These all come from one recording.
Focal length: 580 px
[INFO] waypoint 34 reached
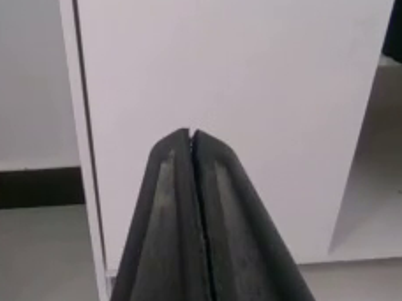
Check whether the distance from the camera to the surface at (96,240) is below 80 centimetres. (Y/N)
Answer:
Y
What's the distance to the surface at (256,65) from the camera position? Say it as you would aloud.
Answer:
Thirty-seven centimetres
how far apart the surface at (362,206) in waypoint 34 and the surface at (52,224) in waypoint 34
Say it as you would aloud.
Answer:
Thirty-four centimetres
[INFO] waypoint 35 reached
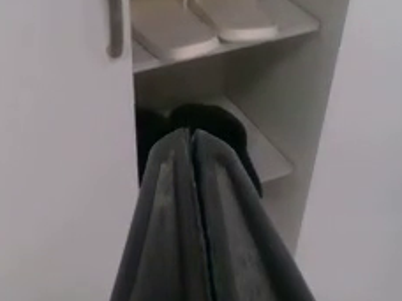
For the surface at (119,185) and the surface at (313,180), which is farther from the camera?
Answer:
The surface at (313,180)
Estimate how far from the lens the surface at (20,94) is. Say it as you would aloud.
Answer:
Thirty-five centimetres
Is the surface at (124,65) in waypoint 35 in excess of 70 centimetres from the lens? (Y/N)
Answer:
N
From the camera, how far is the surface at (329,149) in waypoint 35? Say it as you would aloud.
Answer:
Fifty-one centimetres
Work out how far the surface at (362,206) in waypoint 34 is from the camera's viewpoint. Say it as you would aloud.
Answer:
Fifty-three centimetres
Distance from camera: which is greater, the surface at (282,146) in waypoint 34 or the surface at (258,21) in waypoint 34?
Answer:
The surface at (282,146) in waypoint 34
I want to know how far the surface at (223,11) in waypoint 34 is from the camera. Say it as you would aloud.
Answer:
Thirty-four centimetres
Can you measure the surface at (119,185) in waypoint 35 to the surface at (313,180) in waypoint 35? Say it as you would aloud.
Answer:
Nineteen centimetres
